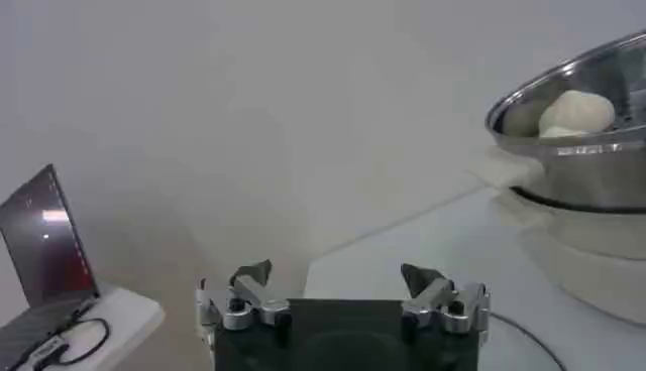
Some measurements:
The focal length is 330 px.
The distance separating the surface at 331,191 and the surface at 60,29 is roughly 26 inches.
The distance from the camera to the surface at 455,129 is 26 inches.
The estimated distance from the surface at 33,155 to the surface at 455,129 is 38 inches.
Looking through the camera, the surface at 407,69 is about 25 inches away.
